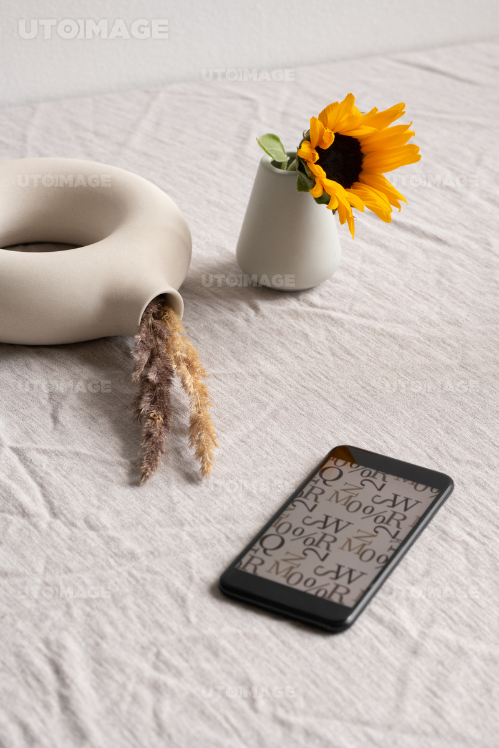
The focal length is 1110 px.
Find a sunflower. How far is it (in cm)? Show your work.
Pixel: (355, 159)
Edge pixels: (334, 210), (376, 108)
Size in pixels = sqrt((376 - 334)**2 + (210 - 108)**2) = 110 px
Actual size ~ 7.3 cm
Depth = focal length * actual size / size in pixels = 1110 * 7.3 / 110 = 73.7 cm
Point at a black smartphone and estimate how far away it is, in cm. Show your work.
Pixel: (336, 538)
Edge pixels: (252, 603), (426, 468)
Size in pixels = sqrt((426 - 252)**2 + (603 - 468)**2) = 220 px
Actual size ~ 12.4 cm
Depth = focal length * actual size / size in pixels = 1110 * 12.4 / 220 = 62.6 cm
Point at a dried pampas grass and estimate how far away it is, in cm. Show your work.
Pixel: (158, 382)
Edge pixels: (157, 297), (203, 476)
Size in pixels = sqrt((203 - 157)**2 + (476 - 297)**2) = 185 px
Actual size ~ 11.9 cm
Depth = focal length * actual size / size in pixels = 1110 * 11.9 / 185 = 71.4 cm
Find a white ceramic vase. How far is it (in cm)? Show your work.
Pixel: (285, 232)
Edge pixels: (262, 159), (305, 288)
Size in pixels = sqrt((305 - 262)**2 + (288 - 159)**2) = 136 px
Actual size ~ 9.8 cm
Depth = focal length * actual size / size in pixels = 1110 * 9.8 / 136 = 80.0 cm
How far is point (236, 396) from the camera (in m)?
0.736
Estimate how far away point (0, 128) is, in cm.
107.6
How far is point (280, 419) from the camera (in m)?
0.715
